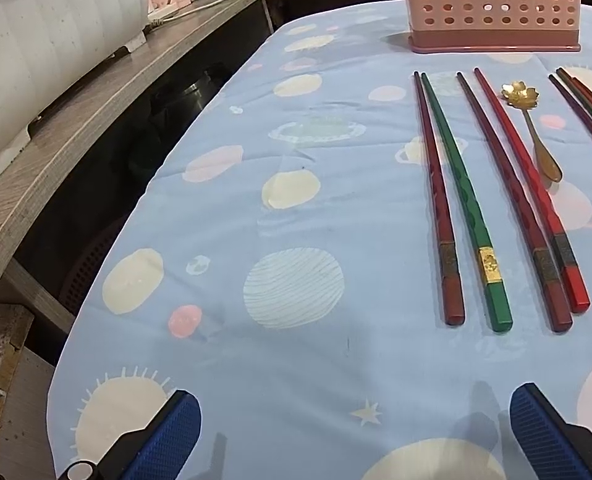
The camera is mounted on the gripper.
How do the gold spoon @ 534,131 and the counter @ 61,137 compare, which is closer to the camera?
gold spoon
